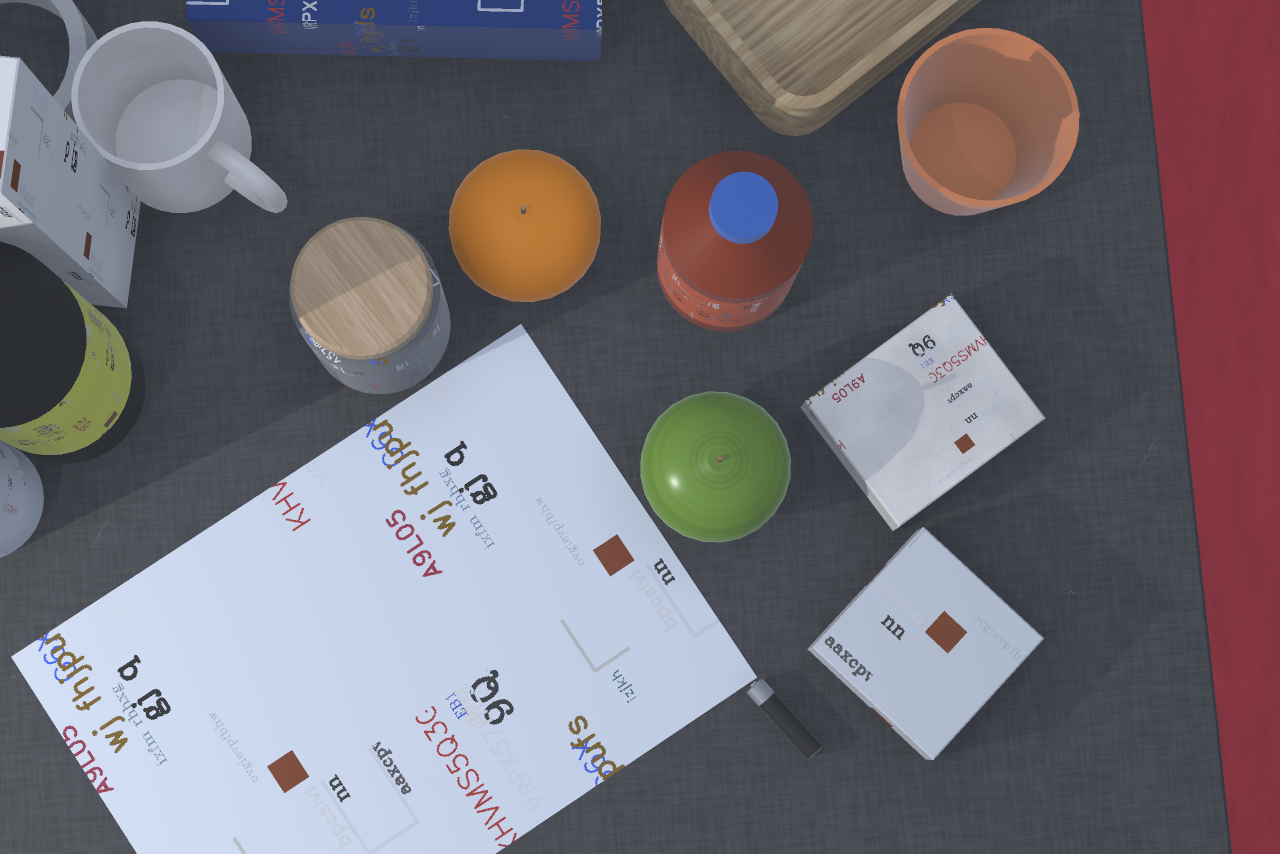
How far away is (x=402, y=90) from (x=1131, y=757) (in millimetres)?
490

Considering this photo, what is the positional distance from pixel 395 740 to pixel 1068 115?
17.36 inches

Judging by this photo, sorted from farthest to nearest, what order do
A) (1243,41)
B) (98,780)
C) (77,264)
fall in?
(1243,41)
(98,780)
(77,264)

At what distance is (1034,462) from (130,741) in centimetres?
46.4

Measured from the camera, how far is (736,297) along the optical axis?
1154 mm

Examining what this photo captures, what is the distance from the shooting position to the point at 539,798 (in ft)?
4.02

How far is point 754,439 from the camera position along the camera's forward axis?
46.65 inches

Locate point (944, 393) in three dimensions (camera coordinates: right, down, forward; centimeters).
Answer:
(14.8, -1.6, 122.5)

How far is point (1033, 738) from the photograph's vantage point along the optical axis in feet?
4.05

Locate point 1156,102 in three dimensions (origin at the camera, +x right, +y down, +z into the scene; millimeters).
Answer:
(400, -252, 1953)

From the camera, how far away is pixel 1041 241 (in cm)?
126.3

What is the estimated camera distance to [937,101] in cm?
125.6

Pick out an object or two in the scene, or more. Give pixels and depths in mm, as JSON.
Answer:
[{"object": "box", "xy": [922, 412], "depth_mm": 1224}]

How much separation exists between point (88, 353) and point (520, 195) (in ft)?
0.72

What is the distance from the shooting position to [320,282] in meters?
1.13

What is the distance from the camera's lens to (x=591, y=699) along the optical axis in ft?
4.04

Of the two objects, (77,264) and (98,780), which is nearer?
(77,264)

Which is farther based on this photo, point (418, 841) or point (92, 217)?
point (418, 841)
